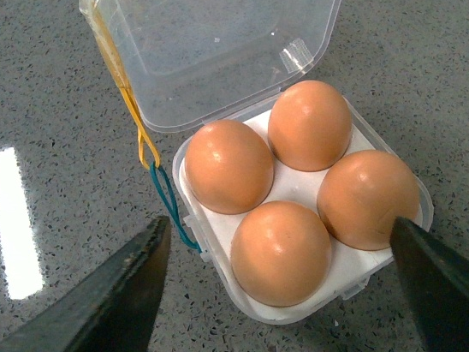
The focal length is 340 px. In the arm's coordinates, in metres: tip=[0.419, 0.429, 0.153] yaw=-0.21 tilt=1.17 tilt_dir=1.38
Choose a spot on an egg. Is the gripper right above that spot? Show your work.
Egg: pixel (281, 253)
Where the gripper would land: (272, 264)
Gap right in the image ≈ 0.003 m
Gap up in the image ≈ 0.003 m
Image right, in the arm's axes = (cos(yaw), sin(yaw)) = (cos(-0.21), sin(-0.21)) = (0.978, -0.208)
Image up, in the arm's axes = (-sin(yaw), cos(yaw)) = (0.208, 0.978)
Move = gap right · image right + gap up · image up = 0.003 · (0.978, -0.208) + 0.003 · (0.208, 0.978) = (0.004, 0.002) m
Target = tip + move = (0.419, 0.429) + (0.004, 0.002) = (0.423, 0.431) m
Length of the move = √(0.004² + 0.002²) = 0.004 m
Lined up (within 0.02 m)? 0.004 < 0.02, so yes
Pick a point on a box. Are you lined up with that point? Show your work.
Box: pixel (350, 279)
Where the gripper would land: (272, 264)
Gap right in the image ≈ 0.033 m
Gap up in the image ≈ 0.000 m
Image right, in the arm's axes = (cos(yaw), sin(yaw)) = (cos(-0.21), sin(-0.21)) = (0.978, -0.208)
Image up, in the arm's axes = (-sin(yaw), cos(yaw)) = (0.208, 0.978)
Move = gap right · image right + gap up · image up = 0.033 · (0.978, -0.208) + 0.000 · (0.208, 0.978) = (0.032, -0.007) m
Target = tip + move = (0.419, 0.429) + (0.032, -0.007) = (0.451, 0.422) m
Length of the move = √(0.032² + (-0.007)²) = 0.033 m
Lined up (within 0.02 m)? 0.033 ≥ 0.02, so no
